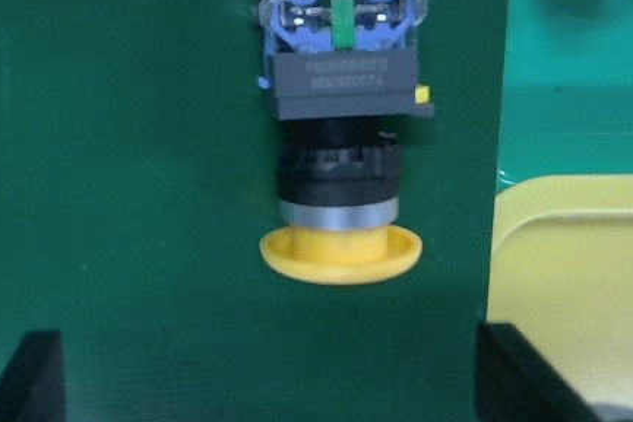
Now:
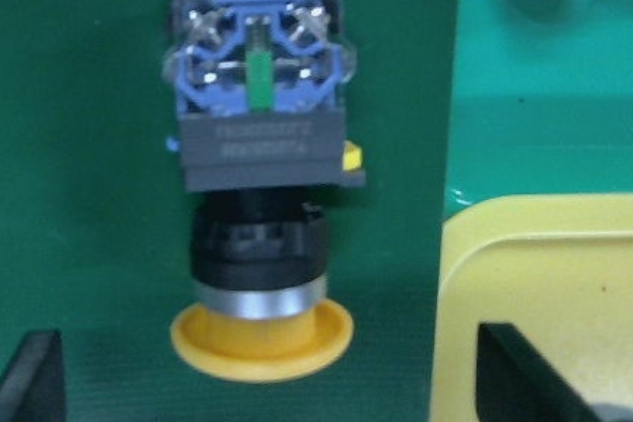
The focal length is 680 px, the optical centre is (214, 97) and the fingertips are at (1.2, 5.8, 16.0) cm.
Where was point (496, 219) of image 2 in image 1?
[538, 197]
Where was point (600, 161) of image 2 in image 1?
[632, 146]
